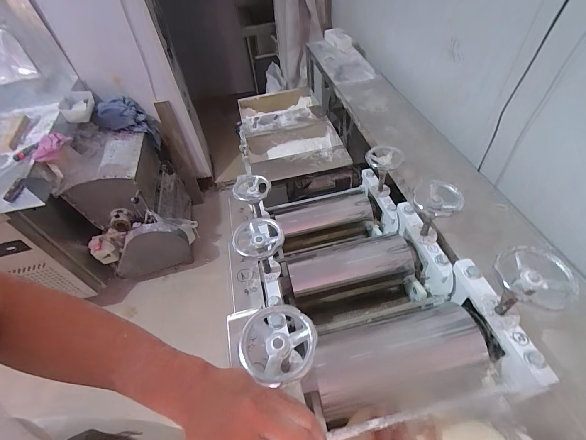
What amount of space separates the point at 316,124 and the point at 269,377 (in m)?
0.874

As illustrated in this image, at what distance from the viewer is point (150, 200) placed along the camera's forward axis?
1.448 metres

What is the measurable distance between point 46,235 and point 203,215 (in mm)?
1082

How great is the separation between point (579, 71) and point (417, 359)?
0.554 metres

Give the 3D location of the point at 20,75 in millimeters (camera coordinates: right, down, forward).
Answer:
(-1214, -646, 1330)

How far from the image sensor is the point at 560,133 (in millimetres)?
563

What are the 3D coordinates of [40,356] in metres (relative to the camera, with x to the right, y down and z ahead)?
(-0.272, 0.147, 0.320)

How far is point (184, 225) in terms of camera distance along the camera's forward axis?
1669 mm

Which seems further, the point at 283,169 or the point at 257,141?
the point at 257,141

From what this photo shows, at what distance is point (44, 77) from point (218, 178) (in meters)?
1.078

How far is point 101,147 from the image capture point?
136.5 centimetres

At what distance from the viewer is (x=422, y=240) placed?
534mm

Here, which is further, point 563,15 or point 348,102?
point 348,102

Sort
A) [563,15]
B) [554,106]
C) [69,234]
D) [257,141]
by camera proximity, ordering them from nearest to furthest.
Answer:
[563,15] < [554,106] < [257,141] < [69,234]

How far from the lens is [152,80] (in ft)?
5.059

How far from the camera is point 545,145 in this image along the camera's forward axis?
0.593m

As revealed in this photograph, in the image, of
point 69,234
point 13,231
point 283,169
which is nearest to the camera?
point 283,169

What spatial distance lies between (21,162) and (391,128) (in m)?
1.369

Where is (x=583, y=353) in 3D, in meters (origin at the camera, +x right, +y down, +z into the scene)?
(0.385, 0.177, 0.395)

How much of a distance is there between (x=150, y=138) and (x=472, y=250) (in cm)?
165.3

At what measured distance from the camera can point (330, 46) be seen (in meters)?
1.158

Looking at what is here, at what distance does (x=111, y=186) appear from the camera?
130.1 centimetres

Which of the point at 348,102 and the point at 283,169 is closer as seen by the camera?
the point at 283,169
